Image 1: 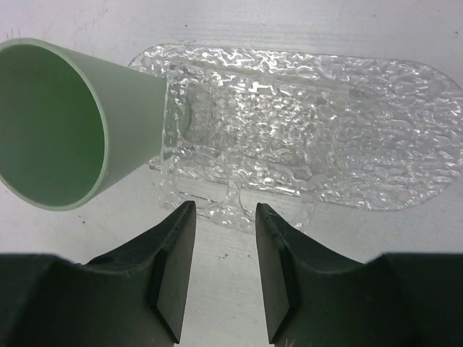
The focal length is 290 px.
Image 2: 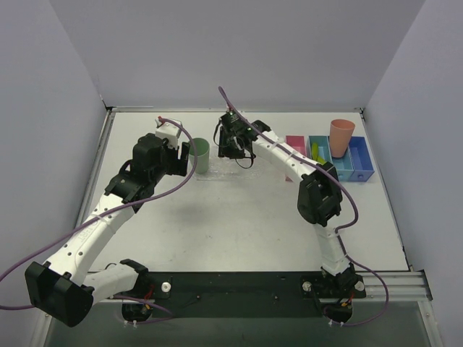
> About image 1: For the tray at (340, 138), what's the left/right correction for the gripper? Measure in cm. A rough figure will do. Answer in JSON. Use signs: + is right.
{"right_cm": 9}
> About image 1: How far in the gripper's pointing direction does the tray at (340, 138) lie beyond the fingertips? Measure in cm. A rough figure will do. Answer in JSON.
{"answer_cm": 9}
